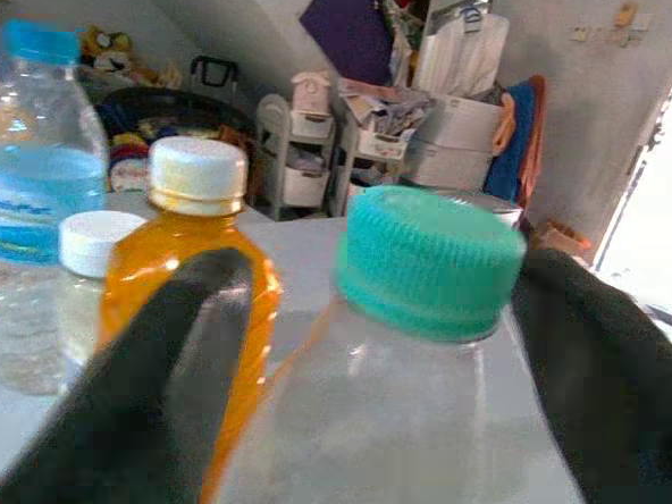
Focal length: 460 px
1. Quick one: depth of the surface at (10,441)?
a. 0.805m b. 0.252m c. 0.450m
b
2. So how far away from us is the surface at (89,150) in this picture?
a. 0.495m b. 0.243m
b
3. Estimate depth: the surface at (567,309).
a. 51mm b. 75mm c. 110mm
b
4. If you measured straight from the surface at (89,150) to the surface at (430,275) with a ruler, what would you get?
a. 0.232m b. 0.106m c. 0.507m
a
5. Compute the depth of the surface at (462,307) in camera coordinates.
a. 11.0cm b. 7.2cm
b
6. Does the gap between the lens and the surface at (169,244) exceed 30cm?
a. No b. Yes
a
